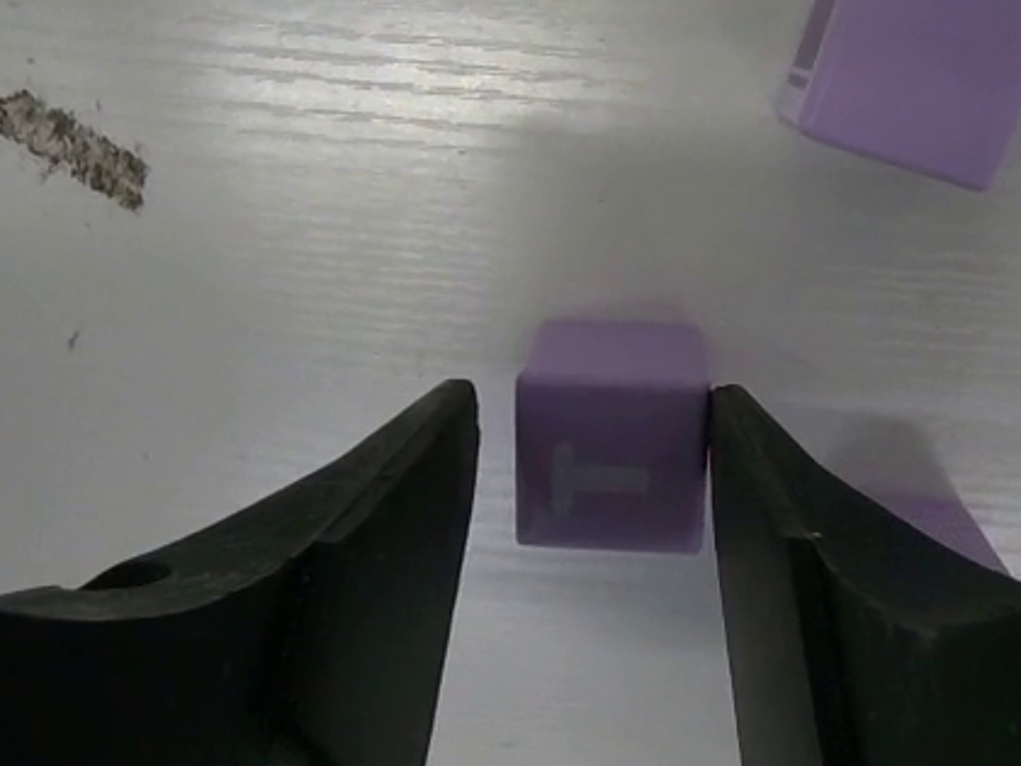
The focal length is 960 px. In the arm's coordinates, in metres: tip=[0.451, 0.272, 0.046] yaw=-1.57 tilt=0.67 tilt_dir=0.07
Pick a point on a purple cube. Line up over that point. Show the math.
Purple cube: pixel (613, 392)
Where the gripper would land: (589, 404)
Gap right in the picture ≈ 0.004 m
Gap up in the picture ≈ 0.004 m
Picture right, in the arm's axes = (cos(yaw), sin(yaw)) = (cos(-1.57), sin(-1.57)) = (0.001, -1.000)
Picture up, in the arm's axes = (-sin(yaw), cos(yaw)) = (1.000, 0.001)
Move = gap right * picture right + gap up * picture up = 0.004 * (0.001, -1.000) + 0.004 * (1.000, 0.001) = (0.004, -0.004) m
Goal = tip + move = (0.451, 0.272) + (0.004, -0.004) = (0.455, 0.268) m
Distance to move = sqrt(0.004^2 + (-0.004)^2) = 0.006 m
Already lined up (within 0.02 m)? 0.006 < 0.02, so yes
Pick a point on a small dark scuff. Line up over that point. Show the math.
Small dark scuff: pixel (40, 130)
Where the gripper would land: (589, 404)
Gap right in the picture ≈ -0.100 m
Gap up in the picture ≈ 0.042 m
Picture right, in the arm's axes = (cos(yaw), sin(yaw)) = (cos(-1.57), sin(-1.57)) = (0.001, -1.000)
Picture up, in the arm's axes = (-sin(yaw), cos(yaw)) = (1.000, 0.001)
Move = gap right * picture right + gap up * picture up = -0.100 * (0.001, -1.000) + 0.042 * (1.000, 0.001) = (0.042, 0.100) m
Goal = tip + move = (0.451, 0.272) + (0.042, 0.100) = (0.493, 0.372) m
Distance to move = sqrt(0.042^2 + 0.100^2) = 0.108 m
Already lined up (within 0.02 m)? 0.108 >= 0.02, so no
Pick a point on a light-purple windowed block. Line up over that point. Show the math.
Light-purple windowed block: pixel (927, 35)
Where the gripper would land: (589, 404)
Gap right in the picture ≈ 0.047 m
Gap up in the picture ≈ 0.056 m
Picture right, in the arm's axes = (cos(yaw), sin(yaw)) = (cos(-1.57), sin(-1.57)) = (0.001, -1.000)
Picture up, in the arm's axes = (-sin(yaw), cos(yaw)) = (1.000, 0.001)
Move = gap right * picture right + gap up * picture up = 0.047 * (0.001, -1.000) + 0.056 * (1.000, 0.001) = (0.056, -0.047) m
Goal = tip + move = (0.451, 0.272) + (0.056, -0.047) = (0.507, 0.225) m
Distance to move = sqrt(0.056^2 + (-0.047)^2) = 0.073 m
Already lined up (within 0.02 m)? 0.073 >= 0.02, so no
